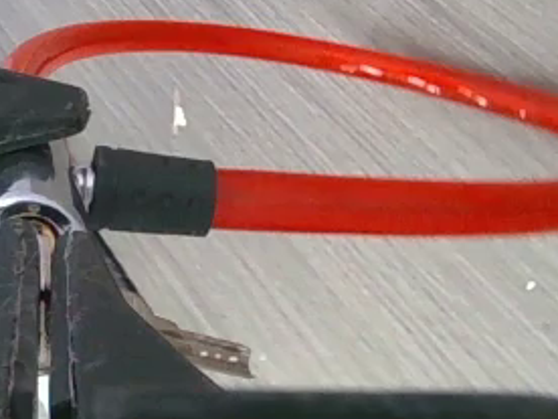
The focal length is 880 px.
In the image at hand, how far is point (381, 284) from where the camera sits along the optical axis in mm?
388

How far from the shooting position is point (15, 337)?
89mm

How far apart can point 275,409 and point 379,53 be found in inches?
12.53

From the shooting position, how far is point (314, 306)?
414 millimetres

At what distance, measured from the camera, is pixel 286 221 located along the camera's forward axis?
0.592 feet

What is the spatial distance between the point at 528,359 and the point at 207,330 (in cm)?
16.9

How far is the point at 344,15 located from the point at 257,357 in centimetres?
16.8

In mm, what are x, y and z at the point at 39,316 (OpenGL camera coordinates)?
(-28, -13, -100)

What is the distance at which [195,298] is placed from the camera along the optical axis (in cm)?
46.7

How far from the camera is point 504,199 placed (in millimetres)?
197

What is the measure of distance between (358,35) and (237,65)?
0.239 feet

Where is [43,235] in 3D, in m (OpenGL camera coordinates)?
(-0.037, -0.004, -0.134)

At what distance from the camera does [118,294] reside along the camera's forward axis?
0.106 m

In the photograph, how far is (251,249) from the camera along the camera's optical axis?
436 mm

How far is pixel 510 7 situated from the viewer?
13.28 inches

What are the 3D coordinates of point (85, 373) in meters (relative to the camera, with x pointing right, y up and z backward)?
(-0.018, -0.015, -0.081)
